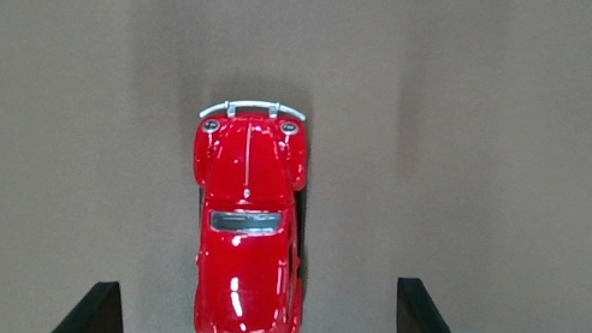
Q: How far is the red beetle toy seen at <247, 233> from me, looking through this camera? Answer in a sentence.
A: The camera is 17.2 cm from the red beetle toy seen at <247, 233>.
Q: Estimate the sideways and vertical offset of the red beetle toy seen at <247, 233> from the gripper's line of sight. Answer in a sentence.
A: That's 0.6 cm to the left and 1.7 cm up.
